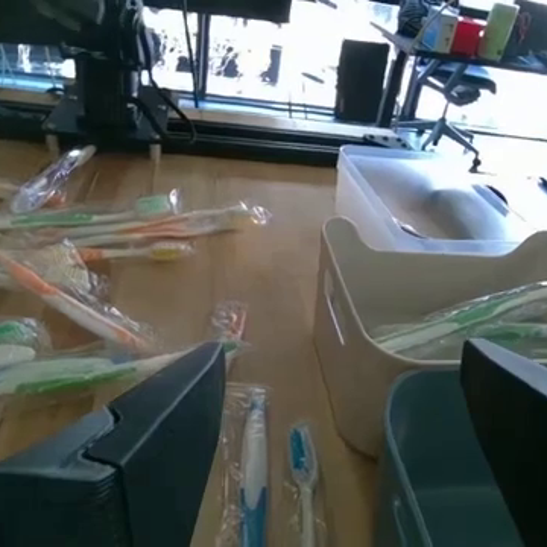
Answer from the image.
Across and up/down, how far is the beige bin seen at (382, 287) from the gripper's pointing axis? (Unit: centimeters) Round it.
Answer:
In the gripper frame, pointing the fingers straight at the beige bin seen at (382, 287) calls for a shift of 4 centimeters to the right and 8 centimeters down.
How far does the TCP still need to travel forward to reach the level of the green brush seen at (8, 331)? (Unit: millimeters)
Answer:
The axial distance from the jaws to the green brush seen at (8, 331) is 157 millimeters.
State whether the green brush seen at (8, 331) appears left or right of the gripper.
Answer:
The green brush seen at (8, 331) lies to the gripper's left.
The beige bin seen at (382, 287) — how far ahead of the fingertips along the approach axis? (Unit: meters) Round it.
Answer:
Along the tool axis, the beige bin seen at (382, 287) sits beyond the tool tip by 0.24 meters.
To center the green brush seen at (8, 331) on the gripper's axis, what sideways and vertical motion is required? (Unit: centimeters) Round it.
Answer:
To line the gripper up with the green brush seen at (8, 331) in its own frame, it should move 18 centimeters to the left and 8 centimeters down.
